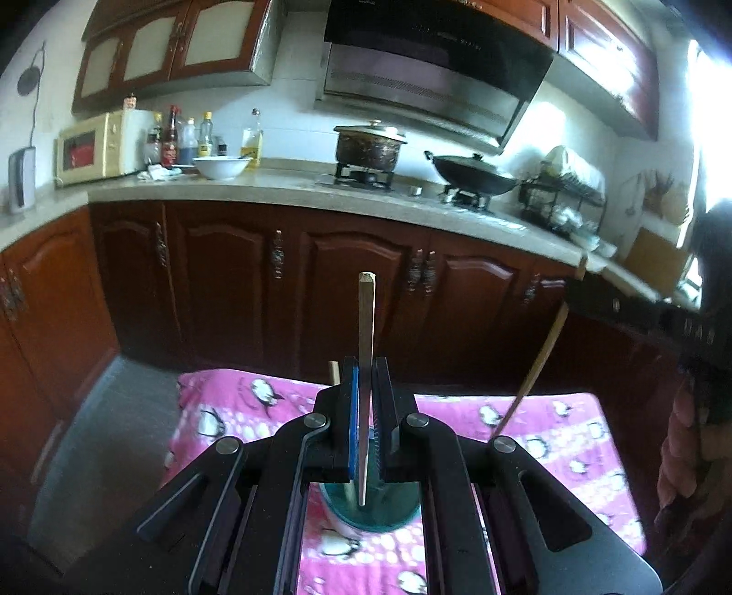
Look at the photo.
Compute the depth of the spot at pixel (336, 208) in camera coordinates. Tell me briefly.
The spot at pixel (336, 208) sits 70.1 cm from the camera.

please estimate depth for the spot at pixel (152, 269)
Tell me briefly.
In camera coordinates, the spot at pixel (152, 269) has a depth of 75.3 cm.

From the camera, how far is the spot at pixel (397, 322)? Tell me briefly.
In camera coordinates, the spot at pixel (397, 322) has a depth of 91.2 cm.

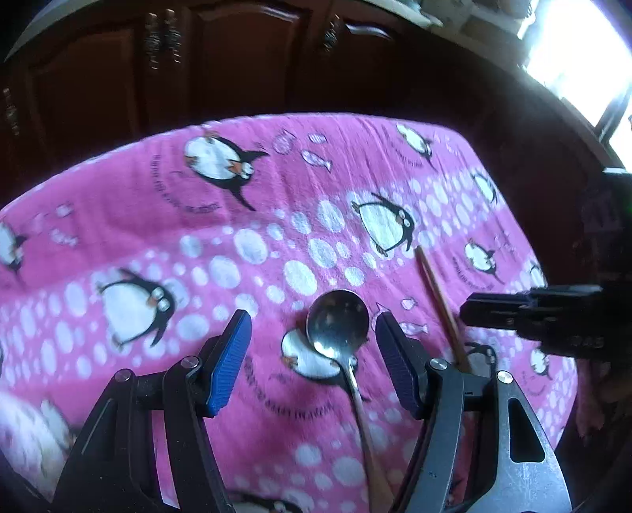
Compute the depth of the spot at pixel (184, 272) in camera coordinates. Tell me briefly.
The spot at pixel (184, 272) sits 13.4 cm from the camera.

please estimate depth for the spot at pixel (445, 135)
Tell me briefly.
In camera coordinates, the spot at pixel (445, 135) has a depth of 25.1 cm.

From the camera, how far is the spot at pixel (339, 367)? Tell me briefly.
In camera coordinates, the spot at pixel (339, 367) has a depth of 13.2 cm.

